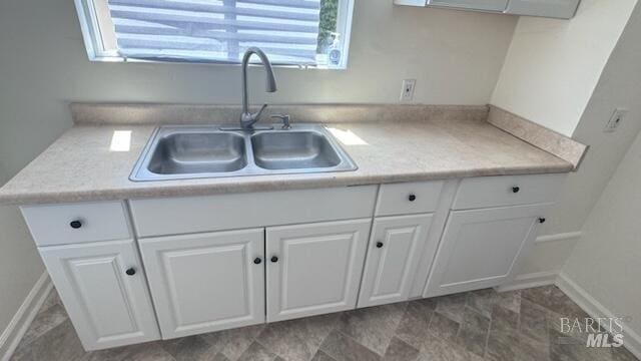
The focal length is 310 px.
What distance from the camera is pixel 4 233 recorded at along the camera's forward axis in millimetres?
1361

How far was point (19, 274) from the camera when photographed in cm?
145

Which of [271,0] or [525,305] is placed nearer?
[271,0]

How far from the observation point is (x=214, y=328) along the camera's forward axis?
1.35 metres

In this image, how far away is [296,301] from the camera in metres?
1.40

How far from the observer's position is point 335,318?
162 centimetres

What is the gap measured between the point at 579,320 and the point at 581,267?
0.30 m

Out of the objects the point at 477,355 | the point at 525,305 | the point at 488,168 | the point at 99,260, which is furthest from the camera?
the point at 525,305

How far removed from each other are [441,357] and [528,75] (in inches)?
58.8

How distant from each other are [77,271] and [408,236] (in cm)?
127

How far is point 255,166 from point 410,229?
720 millimetres

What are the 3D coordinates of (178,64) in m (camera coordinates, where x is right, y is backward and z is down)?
(-0.64, -1.38, -0.52)

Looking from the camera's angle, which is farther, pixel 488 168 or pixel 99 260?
pixel 488 168

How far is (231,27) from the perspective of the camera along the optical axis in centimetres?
141

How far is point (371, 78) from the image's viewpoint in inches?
63.3

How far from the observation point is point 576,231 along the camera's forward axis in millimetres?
1784

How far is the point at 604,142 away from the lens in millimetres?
1490

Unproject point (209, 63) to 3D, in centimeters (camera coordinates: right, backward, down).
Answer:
(-51, -141, -54)

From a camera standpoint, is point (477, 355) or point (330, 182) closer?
point (330, 182)

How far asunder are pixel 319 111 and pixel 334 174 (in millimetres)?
590

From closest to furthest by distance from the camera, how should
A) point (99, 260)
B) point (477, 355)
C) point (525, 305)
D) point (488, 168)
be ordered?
point (99, 260), point (488, 168), point (477, 355), point (525, 305)

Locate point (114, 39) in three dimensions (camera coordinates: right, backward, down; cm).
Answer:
(-91, -136, -62)

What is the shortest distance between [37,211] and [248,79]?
95cm
